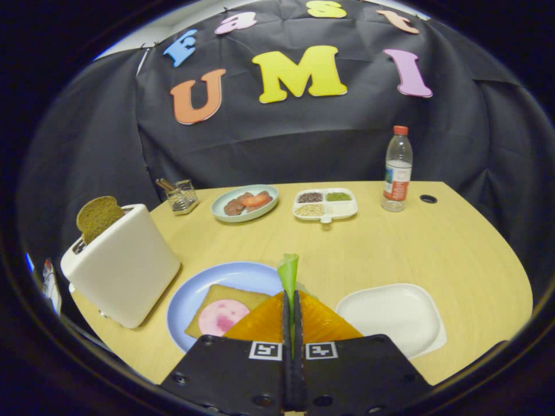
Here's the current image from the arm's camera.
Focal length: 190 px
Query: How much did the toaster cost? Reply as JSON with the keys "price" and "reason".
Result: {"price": null, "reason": "The photo doesn't show what the toaster cost."}
Query: Looking at this photo, what's the depth of the red cap at (401, 131)? Answer in a sentence.
Result: It's about 11.9 inches away.
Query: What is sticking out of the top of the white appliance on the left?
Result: A slice of bread
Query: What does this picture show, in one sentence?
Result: A gripper holds something green over a wooden-looking table set with a toaster, plates of food, a tray and a bottle, in front of a dark cloth with colourful letters on it.
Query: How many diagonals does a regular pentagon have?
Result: A regular pentagon has five diagonals.
Query: What distance separates the red cap at (401, 131) from the white tray at (394, 315)? Tell me briefly.
Result: Close to 15.7 inches.
